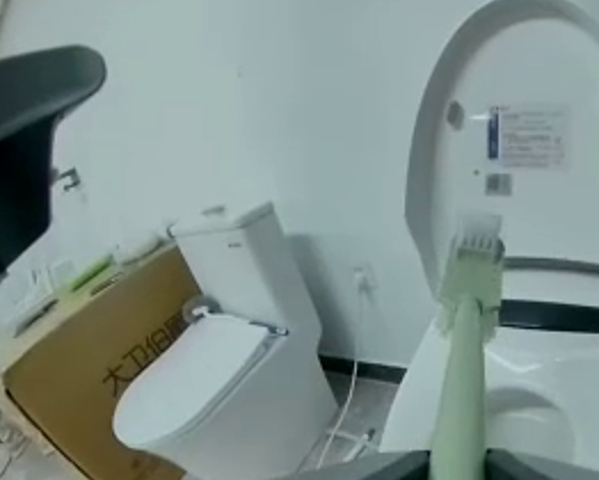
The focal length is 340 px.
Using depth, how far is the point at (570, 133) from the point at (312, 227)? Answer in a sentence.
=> From the point at (570, 133) to the point at (312, 227) it is 0.708 m.
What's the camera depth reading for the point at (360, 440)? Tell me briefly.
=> The depth at the point at (360, 440) is 0.923 m.
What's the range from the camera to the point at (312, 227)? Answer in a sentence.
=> Seen from the camera, the point at (312, 227) lies at a depth of 1.003 m.
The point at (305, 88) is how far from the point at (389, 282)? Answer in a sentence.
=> The point at (389, 282) and the point at (305, 88) sit about 0.527 m from each other.
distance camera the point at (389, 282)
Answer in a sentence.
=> In camera coordinates, the point at (389, 282) has a depth of 0.901 m.
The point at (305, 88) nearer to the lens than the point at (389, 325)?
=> yes
